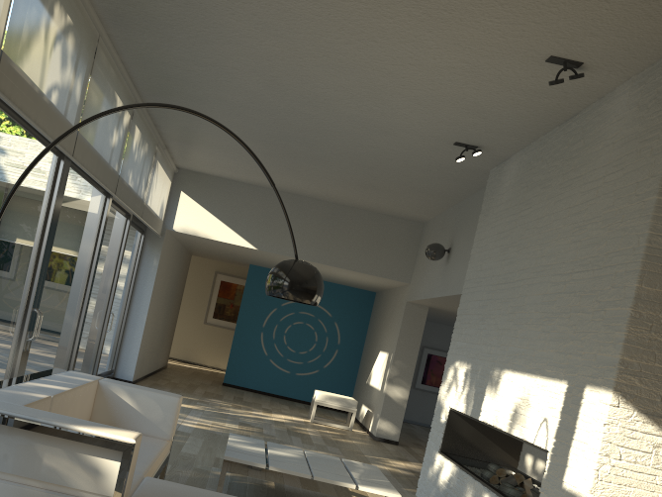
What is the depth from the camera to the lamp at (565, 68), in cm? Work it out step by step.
Edges: (545, 62), (582, 62)
Physical span across the line of sight ≈ 21.1 cm
Span in the image = 582 − 545 = 37 px
Focal length ≈ 880 px
Distance = focal length × physical span / span in the image = 880 × 21.1 / 37 = 501.8 cm
